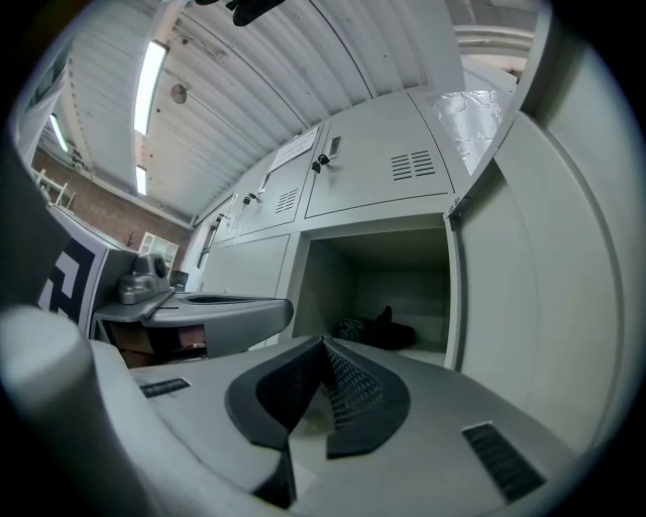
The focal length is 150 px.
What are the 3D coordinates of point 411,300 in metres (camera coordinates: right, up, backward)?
(0.306, -0.153, -0.477)

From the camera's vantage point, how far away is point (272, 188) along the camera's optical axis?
450mm

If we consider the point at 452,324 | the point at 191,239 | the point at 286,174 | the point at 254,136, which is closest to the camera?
the point at 452,324

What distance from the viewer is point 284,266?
0.288 meters

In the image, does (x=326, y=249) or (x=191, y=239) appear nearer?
(x=326, y=249)

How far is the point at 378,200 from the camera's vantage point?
0.730 ft

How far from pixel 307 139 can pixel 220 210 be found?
309.3cm

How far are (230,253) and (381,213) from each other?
1.542ft

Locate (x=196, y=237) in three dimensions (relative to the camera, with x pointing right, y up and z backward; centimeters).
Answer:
(-318.7, 47.1, -316.0)

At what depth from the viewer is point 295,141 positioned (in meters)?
0.508

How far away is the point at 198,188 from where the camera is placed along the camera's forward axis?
2439 mm

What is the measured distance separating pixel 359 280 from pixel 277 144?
1915 mm

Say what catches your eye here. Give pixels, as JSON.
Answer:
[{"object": "umbrella", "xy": [378, 330]}]

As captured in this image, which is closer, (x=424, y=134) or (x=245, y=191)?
(x=424, y=134)

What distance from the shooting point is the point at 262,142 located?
1.566 m

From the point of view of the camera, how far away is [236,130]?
1379 millimetres

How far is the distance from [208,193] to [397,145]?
3.656 meters

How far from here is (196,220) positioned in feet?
11.793
